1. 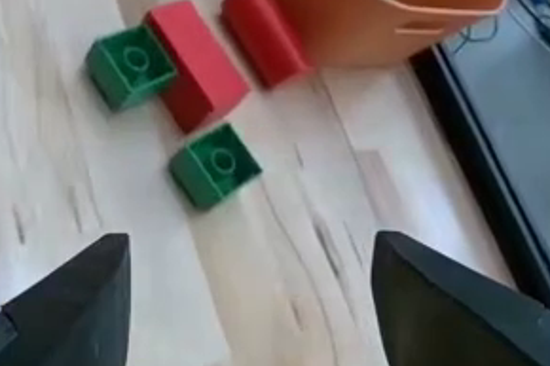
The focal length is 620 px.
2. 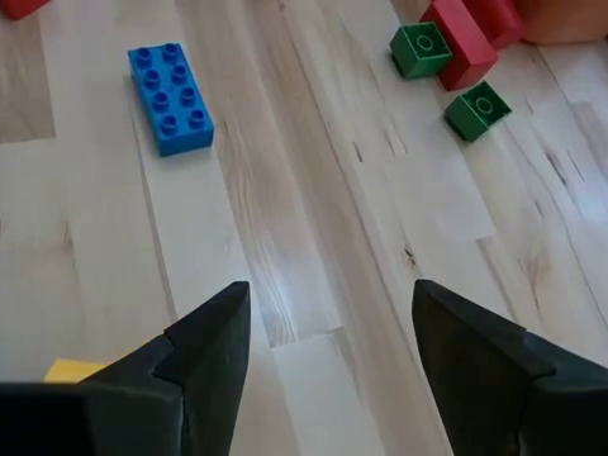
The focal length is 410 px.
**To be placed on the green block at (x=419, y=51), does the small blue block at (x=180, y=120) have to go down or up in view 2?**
up

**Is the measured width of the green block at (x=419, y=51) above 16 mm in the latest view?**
yes

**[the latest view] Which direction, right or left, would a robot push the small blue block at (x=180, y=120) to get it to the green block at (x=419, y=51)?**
right

